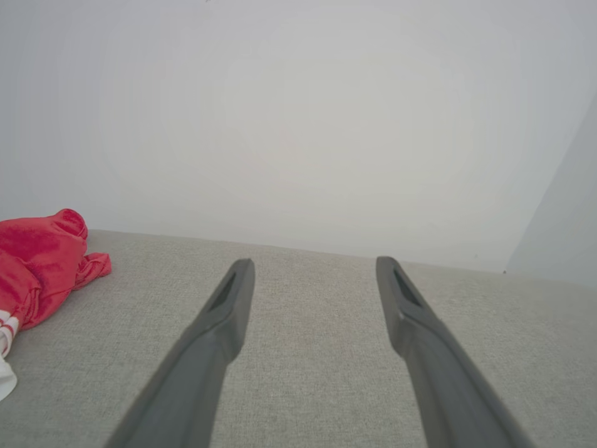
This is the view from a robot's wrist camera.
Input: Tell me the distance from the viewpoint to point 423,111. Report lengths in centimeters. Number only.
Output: 57.4
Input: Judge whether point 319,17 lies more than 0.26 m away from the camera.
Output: yes
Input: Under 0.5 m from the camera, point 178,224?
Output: no
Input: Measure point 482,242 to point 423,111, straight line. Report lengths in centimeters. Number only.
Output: 36.7
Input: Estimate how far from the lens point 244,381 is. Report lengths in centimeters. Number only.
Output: 25.0
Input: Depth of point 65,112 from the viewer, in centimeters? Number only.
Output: 51.1
